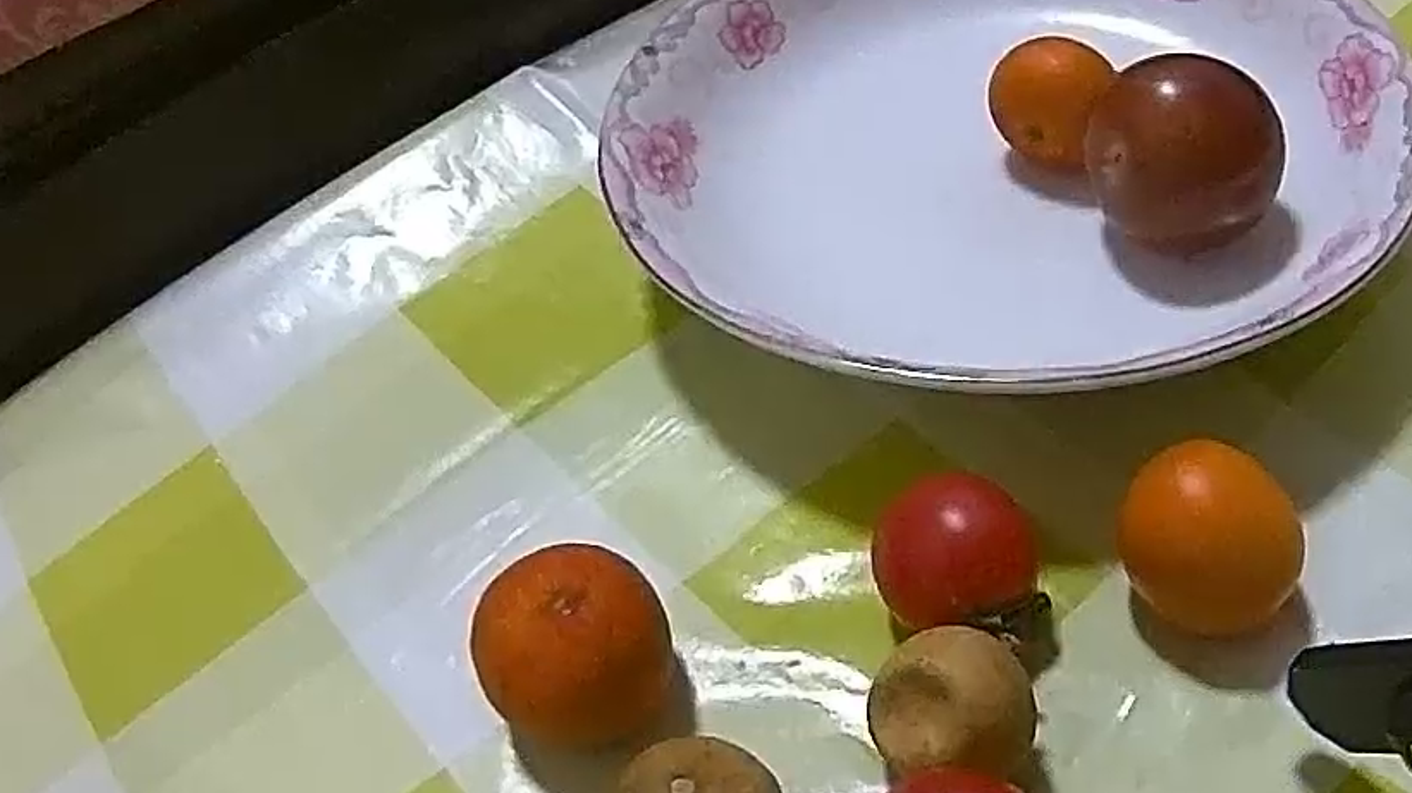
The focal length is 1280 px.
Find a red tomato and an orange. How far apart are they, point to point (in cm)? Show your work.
Red tomato: pixel (955, 544), depth: about 20.9 cm
Orange: pixel (1213, 535), depth: about 20.2 cm
Offset in the image plane: about 4.2 cm
Depth offset = 20.9 - 20.2 = 0.7 cm
Distance = sqrt(offset in the image plane^2 + depth offset^2) = sqrt(4.2^2 + 0.7^2) = 4.3 cm
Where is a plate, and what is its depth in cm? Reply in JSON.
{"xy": [802, 164], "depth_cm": 29.3}
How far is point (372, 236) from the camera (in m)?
0.303
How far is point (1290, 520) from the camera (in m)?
0.208
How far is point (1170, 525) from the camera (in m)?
0.204
